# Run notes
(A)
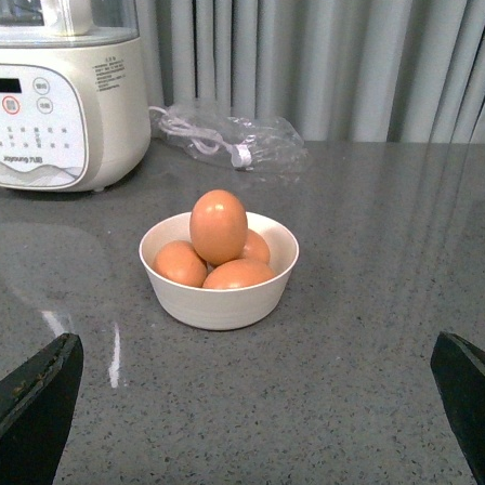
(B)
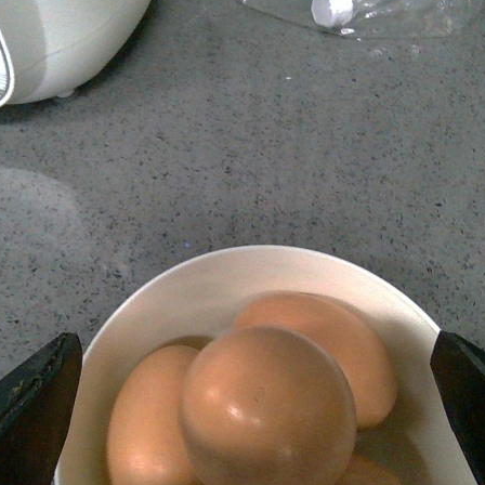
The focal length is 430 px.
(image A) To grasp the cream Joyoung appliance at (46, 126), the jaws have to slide left.
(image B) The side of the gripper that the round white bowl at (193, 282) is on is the left.
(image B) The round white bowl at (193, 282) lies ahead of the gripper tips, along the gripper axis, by 4.7 cm.
